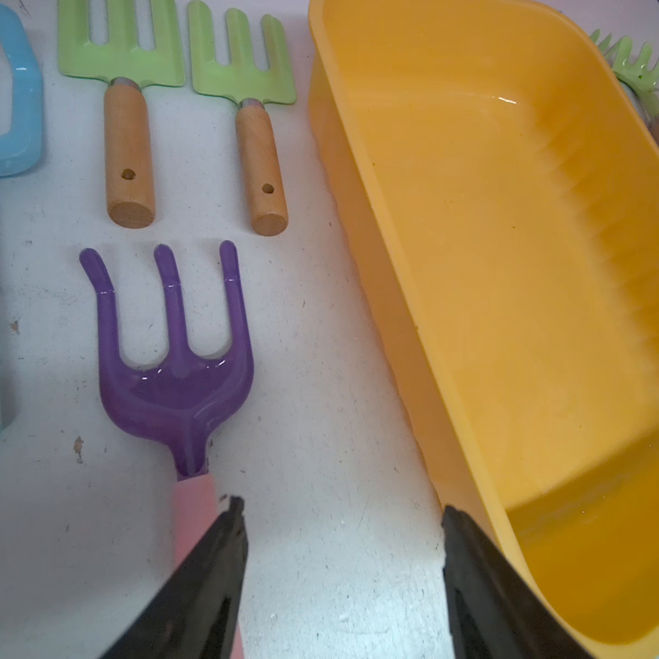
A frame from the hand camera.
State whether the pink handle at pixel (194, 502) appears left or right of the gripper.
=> From what I can see, left.
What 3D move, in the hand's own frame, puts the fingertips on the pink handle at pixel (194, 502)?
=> The gripper should go 6.2 centimeters to the left, 4.7 centimeters down and 4.7 centimeters forward.
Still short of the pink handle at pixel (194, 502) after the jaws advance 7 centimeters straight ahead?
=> No.
